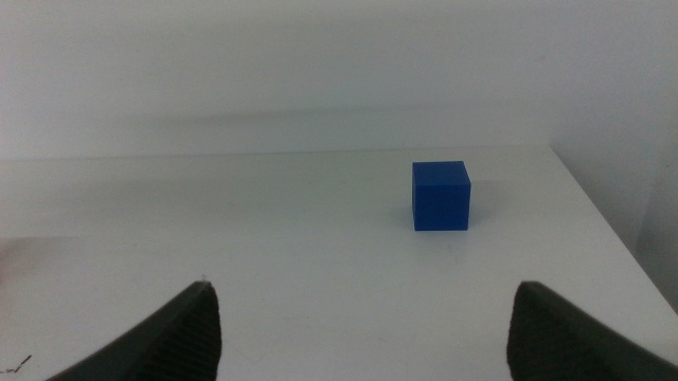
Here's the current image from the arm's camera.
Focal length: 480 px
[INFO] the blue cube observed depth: 434 mm
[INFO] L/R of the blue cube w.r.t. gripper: right
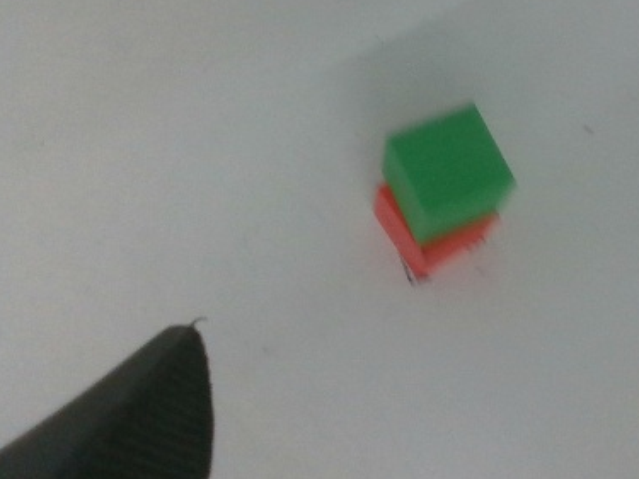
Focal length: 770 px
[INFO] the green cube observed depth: 368 mm
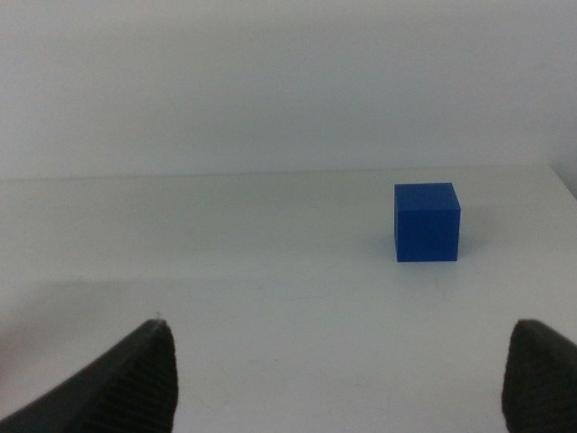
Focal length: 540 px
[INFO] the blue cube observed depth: 434 mm
